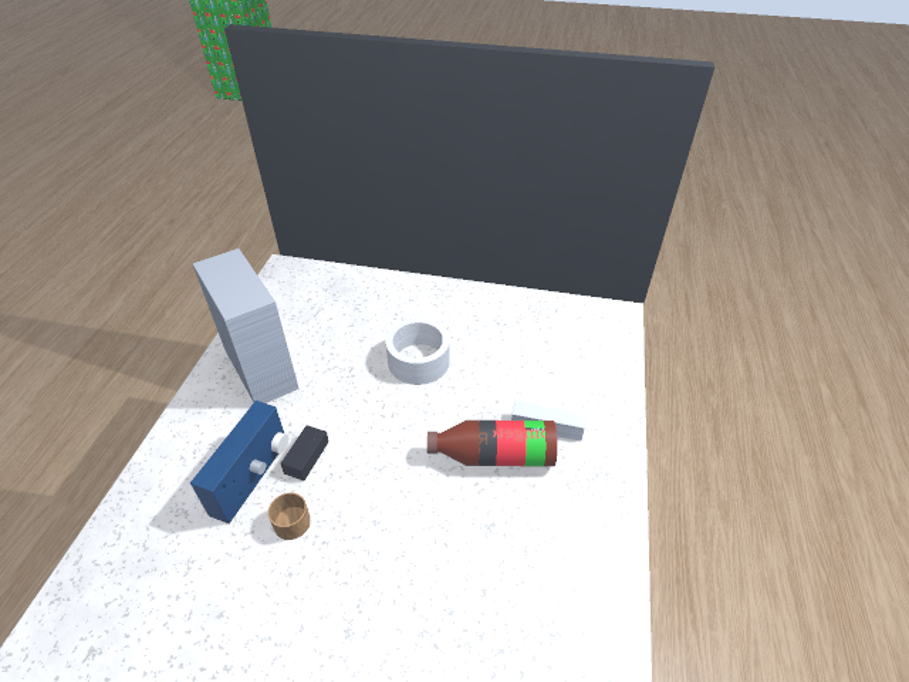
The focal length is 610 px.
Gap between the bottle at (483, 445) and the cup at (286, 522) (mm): 164
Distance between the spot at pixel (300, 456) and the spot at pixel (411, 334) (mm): 268
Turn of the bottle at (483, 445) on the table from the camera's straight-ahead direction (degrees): 90
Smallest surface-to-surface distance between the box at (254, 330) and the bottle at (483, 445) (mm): 223
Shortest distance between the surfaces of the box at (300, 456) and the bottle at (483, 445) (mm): 139
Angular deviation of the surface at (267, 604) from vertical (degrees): 90
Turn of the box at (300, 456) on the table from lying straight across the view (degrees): 70
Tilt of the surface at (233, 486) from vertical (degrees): 1
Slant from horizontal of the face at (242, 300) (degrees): 0
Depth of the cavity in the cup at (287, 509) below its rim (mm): 31
